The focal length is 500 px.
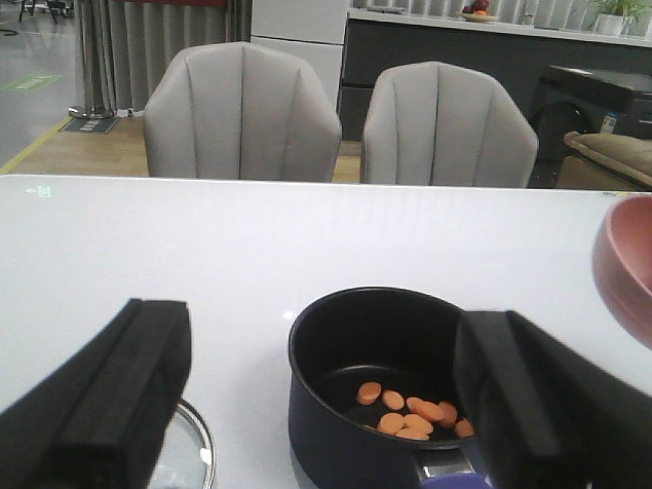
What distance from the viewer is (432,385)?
45.2 centimetres

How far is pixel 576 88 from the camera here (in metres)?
2.051

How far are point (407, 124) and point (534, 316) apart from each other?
83.9 centimetres

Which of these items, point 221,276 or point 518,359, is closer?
point 518,359

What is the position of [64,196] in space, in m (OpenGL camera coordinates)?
(-0.388, 0.071, -0.751)

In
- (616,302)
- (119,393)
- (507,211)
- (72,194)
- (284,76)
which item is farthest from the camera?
(284,76)

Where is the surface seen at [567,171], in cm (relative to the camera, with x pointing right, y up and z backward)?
(86.8, 26.5, -181.4)

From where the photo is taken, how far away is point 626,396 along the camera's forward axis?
0.244 feet

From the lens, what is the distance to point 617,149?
5.417 ft

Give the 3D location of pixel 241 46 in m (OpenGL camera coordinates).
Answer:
(-0.221, 0.519, -1.304)

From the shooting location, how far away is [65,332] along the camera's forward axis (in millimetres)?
490

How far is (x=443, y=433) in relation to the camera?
16.38 inches

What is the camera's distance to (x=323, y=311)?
1.405ft

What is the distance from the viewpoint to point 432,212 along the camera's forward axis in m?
0.843

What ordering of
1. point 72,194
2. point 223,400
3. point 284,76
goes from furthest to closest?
1. point 284,76
2. point 72,194
3. point 223,400

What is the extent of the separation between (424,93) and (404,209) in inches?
24.81

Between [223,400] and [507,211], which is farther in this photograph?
[507,211]

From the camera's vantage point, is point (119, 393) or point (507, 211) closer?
point (119, 393)

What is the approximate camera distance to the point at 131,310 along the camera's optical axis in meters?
0.094

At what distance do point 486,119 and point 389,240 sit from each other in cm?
77.8

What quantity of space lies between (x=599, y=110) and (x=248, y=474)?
2.016m

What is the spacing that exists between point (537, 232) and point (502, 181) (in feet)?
1.908

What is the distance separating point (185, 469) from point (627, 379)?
0.425 m
